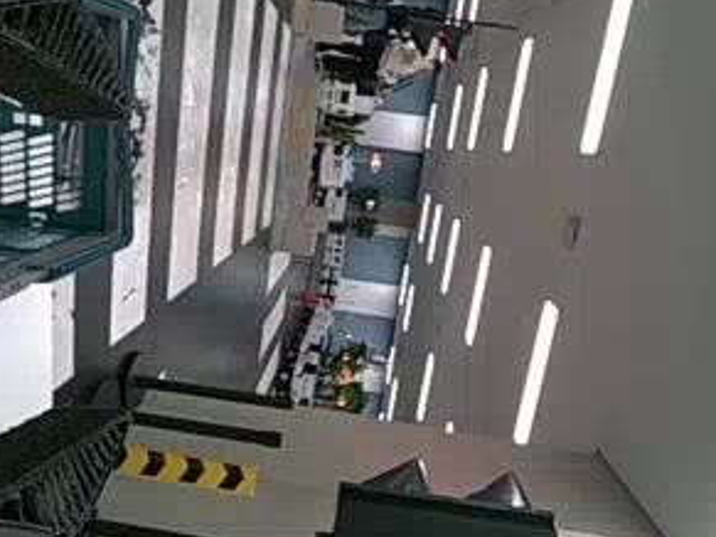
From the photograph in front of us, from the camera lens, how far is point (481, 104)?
8.20m

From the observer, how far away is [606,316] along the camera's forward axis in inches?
134.91

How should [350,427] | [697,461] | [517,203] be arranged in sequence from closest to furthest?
[697,461] < [350,427] < [517,203]

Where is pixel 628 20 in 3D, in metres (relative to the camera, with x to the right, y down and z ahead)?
(1.847, -1.698, 3.731)

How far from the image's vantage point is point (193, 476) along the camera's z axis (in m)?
2.45

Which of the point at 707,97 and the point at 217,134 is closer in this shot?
the point at 707,97

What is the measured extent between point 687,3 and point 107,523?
375.2 cm

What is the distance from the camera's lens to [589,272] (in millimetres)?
3760

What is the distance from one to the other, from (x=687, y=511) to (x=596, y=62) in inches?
127.16

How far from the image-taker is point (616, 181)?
3.56m

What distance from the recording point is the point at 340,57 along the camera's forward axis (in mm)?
8726

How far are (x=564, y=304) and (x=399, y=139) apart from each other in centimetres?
875.8

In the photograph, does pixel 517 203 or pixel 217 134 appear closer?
pixel 217 134

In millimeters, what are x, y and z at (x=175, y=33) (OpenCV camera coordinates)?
(-960, -1239, 2731)

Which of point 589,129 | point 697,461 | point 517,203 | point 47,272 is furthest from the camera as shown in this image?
point 517,203

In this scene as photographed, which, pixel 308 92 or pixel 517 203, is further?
pixel 308 92

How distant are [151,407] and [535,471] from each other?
7.139 feet

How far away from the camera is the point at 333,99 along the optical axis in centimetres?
891.0

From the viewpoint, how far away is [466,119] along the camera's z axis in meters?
9.27

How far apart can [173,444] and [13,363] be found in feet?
7.30

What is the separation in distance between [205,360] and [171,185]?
1.88 metres

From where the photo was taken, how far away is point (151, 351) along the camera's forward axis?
308.3 cm

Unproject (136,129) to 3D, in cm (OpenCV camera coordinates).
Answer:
(-104.3, -65.5, 243.8)
